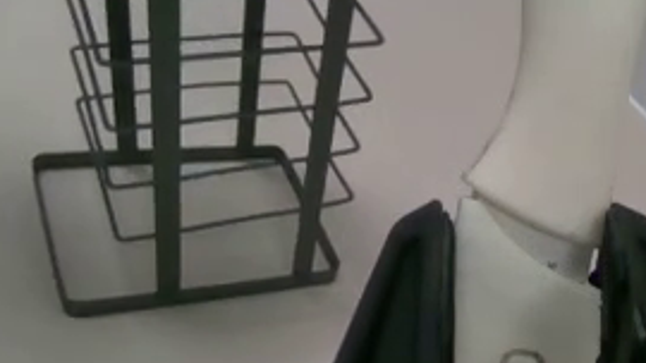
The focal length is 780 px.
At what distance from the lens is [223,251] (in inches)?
18.78

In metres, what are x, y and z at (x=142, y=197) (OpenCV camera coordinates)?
(-0.104, 0.011, 0.491)

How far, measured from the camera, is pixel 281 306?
452 mm

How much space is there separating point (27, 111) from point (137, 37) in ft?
0.265

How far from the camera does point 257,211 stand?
1.663 ft

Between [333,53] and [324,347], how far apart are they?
0.543ft

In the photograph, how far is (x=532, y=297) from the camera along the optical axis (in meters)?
0.116

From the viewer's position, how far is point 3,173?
0.488 metres

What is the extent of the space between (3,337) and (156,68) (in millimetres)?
167

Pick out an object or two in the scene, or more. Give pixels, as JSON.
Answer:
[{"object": "utensil", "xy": [573, 84]}]

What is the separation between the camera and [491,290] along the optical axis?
118 mm

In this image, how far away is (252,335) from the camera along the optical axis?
0.434 meters

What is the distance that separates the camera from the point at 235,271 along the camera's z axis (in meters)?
0.467

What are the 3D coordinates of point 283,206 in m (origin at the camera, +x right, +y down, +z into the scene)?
(-0.024, 0.017, 0.514)

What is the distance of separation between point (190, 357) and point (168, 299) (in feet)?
0.118
